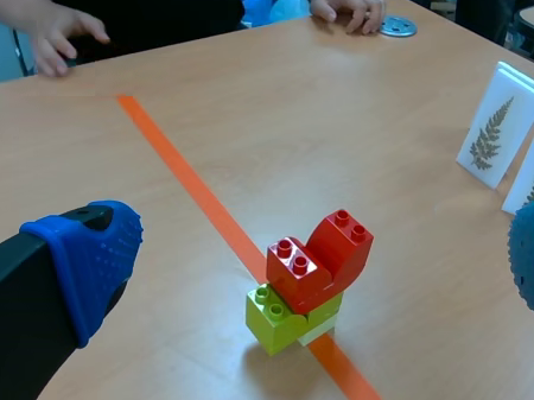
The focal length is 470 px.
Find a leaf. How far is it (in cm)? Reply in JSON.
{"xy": [487, 146], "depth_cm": 49.2}
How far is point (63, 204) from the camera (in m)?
0.415
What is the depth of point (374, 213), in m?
0.440
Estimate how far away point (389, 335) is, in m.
0.354
